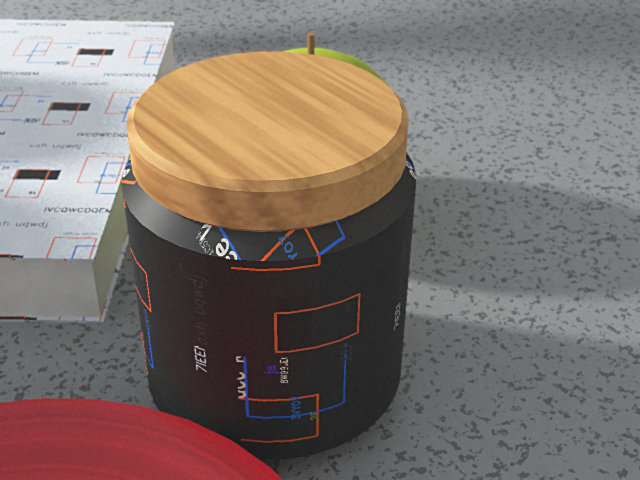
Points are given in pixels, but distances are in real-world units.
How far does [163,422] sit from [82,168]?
128 mm

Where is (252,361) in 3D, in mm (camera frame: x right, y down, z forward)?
(-18, 32, 254)

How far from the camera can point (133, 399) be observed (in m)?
0.304

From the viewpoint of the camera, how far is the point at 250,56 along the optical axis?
28.1cm

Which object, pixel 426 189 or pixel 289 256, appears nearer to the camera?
pixel 289 256

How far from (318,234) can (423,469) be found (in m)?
0.088

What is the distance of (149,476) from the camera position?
26.3 centimetres

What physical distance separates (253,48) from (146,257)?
0.284 m

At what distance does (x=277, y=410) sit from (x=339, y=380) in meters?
0.019

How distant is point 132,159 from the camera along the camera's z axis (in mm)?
249

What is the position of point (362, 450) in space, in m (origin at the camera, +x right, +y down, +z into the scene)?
(0.013, 0.063, 0.288)

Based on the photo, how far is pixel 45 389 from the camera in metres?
0.307

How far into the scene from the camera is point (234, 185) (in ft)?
0.744

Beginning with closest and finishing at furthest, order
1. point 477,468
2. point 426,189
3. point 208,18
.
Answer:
point 477,468, point 426,189, point 208,18

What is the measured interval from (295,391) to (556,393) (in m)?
0.095

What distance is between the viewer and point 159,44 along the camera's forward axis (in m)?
0.452

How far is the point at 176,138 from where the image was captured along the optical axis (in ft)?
0.795

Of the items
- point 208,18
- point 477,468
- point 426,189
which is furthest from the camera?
point 208,18

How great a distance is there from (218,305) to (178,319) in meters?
0.016

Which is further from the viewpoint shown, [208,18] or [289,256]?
[208,18]

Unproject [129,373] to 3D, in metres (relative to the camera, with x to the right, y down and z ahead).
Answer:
(-0.062, 0.044, 0.313)

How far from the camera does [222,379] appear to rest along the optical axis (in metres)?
0.261
